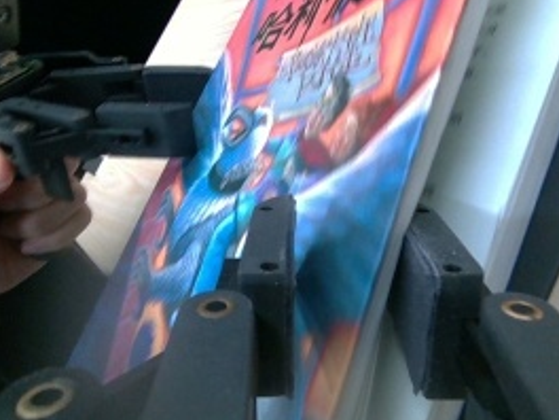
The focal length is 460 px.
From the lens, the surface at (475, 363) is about 7.0 centimeters away.
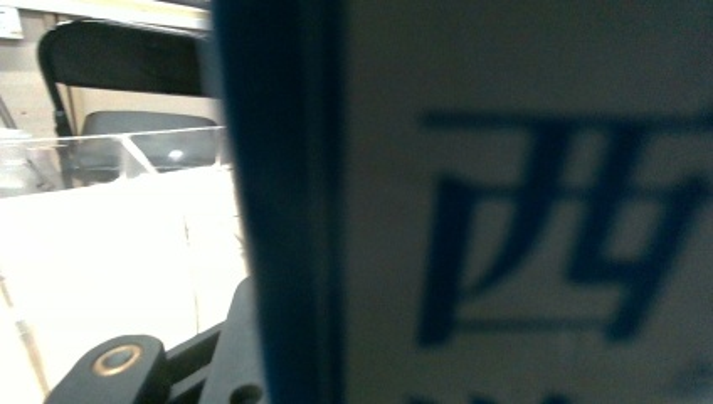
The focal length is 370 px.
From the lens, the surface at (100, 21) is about 74.6 centimeters away.
